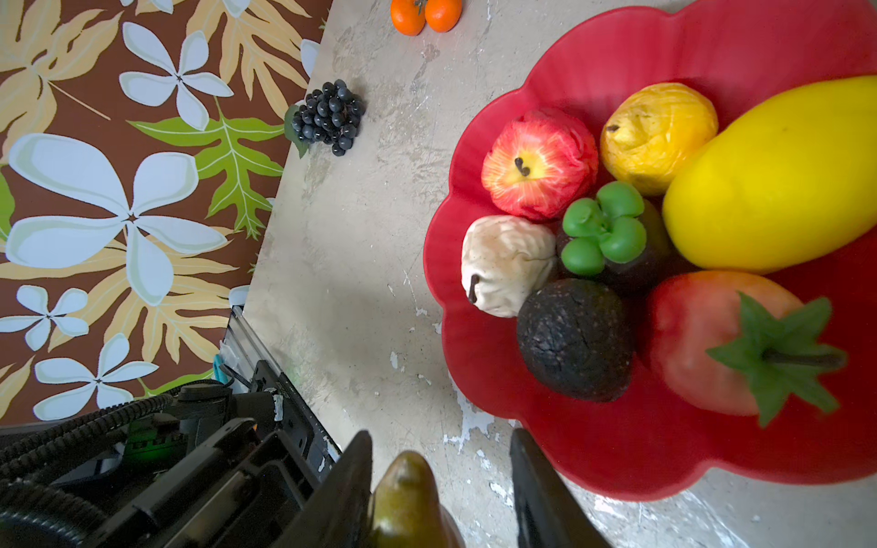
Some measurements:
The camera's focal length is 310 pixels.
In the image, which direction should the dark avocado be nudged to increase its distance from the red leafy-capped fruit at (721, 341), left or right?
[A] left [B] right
A
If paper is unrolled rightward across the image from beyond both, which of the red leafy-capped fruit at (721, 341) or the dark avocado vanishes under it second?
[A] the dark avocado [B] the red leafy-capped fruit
B
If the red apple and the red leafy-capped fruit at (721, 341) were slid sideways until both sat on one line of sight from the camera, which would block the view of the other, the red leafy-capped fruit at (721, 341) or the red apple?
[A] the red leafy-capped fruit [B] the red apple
A
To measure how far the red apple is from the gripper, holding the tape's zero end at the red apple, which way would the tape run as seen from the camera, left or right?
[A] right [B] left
B
